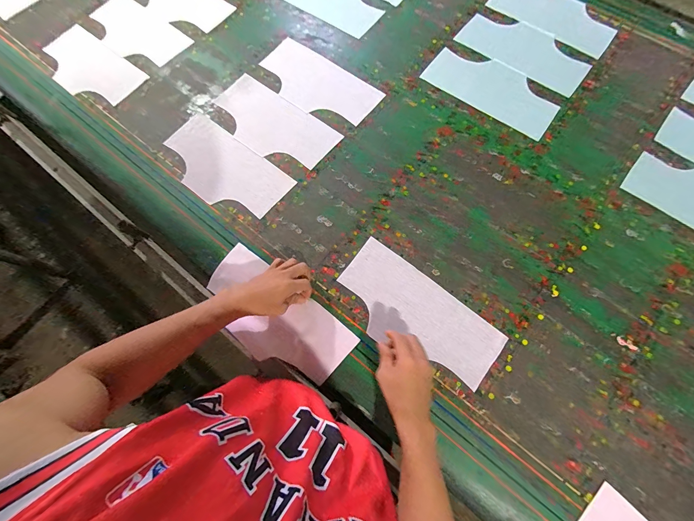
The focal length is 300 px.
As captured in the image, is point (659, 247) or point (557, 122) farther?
point (557, 122)

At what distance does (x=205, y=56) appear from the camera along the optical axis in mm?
774

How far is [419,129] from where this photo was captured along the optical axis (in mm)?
688

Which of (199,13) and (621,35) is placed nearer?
(621,35)

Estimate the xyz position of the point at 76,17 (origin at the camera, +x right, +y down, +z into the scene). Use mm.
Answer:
(-782, -702, 883)

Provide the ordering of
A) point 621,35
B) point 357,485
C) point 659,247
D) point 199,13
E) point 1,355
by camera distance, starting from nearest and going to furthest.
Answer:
point 357,485
point 659,247
point 621,35
point 199,13
point 1,355

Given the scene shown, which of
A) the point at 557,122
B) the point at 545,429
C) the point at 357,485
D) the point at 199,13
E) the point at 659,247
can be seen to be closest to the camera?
the point at 357,485

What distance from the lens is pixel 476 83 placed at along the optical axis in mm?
740

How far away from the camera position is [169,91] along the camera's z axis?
0.737 m

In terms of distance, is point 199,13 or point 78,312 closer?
point 199,13

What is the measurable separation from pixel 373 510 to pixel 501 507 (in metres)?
0.243

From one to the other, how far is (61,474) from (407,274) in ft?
1.633

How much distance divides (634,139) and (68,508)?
1.001 meters

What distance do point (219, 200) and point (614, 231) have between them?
793mm

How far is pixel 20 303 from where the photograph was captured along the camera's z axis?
142.0 cm

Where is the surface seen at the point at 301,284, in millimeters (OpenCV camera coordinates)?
(-79, 42, 533)

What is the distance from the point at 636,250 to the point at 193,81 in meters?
1.030

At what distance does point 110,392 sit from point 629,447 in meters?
0.759

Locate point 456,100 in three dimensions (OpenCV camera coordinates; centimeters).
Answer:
(25.9, -37.6, 71.8)

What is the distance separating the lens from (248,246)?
608mm

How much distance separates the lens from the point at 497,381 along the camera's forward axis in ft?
1.713

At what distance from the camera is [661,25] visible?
76.1 centimetres

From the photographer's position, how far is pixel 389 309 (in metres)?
0.563
